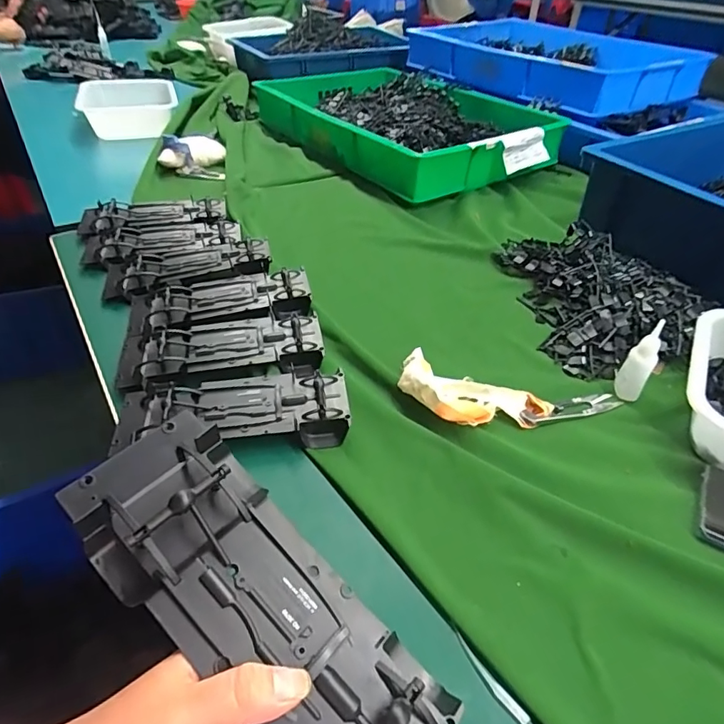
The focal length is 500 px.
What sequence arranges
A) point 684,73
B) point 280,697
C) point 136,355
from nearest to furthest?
1. point 280,697
2. point 136,355
3. point 684,73

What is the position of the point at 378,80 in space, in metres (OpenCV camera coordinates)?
(0.036, -0.631, 1.112)

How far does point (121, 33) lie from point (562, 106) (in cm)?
165.1

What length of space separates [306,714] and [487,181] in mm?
790

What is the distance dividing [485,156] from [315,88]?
0.524 meters

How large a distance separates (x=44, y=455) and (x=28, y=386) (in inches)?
13.48

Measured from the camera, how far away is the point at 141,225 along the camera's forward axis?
68.3cm

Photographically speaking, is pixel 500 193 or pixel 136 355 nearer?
pixel 136 355

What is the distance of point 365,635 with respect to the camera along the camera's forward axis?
0.222 m

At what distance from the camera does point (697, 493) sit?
390mm

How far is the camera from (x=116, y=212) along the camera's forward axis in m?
0.683

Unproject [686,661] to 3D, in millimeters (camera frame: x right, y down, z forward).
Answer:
(197, 182, 302)

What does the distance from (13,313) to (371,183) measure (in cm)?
117.5

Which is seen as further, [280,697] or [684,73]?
[684,73]

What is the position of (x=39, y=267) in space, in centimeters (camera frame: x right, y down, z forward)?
(-94.4, -27.7, 145.3)

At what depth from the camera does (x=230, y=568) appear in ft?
0.735

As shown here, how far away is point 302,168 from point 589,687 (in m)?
0.833

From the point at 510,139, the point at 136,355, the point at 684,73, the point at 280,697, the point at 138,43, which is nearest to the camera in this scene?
the point at 280,697

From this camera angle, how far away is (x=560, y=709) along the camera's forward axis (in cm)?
28.2

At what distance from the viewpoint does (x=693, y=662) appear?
0.302 m

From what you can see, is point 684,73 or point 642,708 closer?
point 642,708

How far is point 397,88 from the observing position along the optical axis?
1065 millimetres

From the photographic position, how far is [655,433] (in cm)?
44.2
